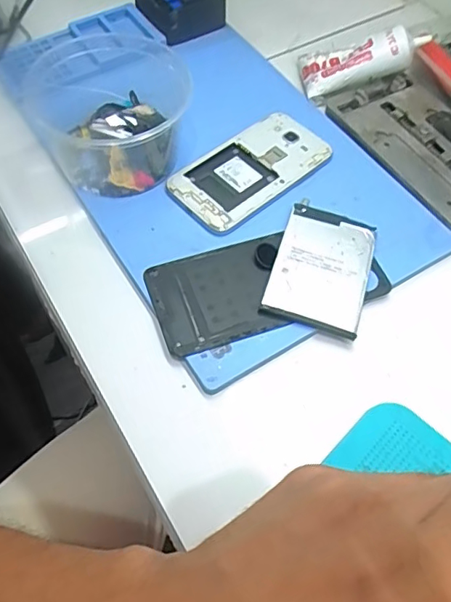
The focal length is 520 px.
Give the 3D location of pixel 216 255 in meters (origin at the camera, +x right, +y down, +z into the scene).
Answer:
(-0.007, -0.032, 0.371)

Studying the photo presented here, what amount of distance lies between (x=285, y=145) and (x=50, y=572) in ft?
1.115

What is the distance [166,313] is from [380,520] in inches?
8.74

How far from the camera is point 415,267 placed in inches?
14.78

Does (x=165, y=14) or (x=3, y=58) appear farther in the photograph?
(x=165, y=14)

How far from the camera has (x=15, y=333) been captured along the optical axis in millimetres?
941

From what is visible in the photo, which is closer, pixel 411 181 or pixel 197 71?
pixel 411 181

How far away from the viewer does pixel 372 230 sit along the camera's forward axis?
0.384 metres

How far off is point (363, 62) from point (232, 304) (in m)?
0.247

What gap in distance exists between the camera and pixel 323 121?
0.467 meters

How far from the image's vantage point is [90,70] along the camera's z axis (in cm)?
44.5

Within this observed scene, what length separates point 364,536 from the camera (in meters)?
0.145

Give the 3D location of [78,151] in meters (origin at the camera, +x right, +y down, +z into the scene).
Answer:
(-0.118, -0.120, 0.411)

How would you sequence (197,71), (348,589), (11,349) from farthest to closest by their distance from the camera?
1. (11,349)
2. (197,71)
3. (348,589)

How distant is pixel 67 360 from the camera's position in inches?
42.98

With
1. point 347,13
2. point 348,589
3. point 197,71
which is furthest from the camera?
point 347,13

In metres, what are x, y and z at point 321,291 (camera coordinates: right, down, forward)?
(0.065, -0.007, 0.354)

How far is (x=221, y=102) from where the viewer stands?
536mm

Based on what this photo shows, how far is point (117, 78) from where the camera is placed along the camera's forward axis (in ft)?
1.541

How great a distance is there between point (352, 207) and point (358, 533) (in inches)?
11.51

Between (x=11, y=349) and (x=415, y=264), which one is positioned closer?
(x=415, y=264)

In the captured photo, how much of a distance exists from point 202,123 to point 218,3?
0.109 metres

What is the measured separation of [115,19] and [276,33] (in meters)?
0.180
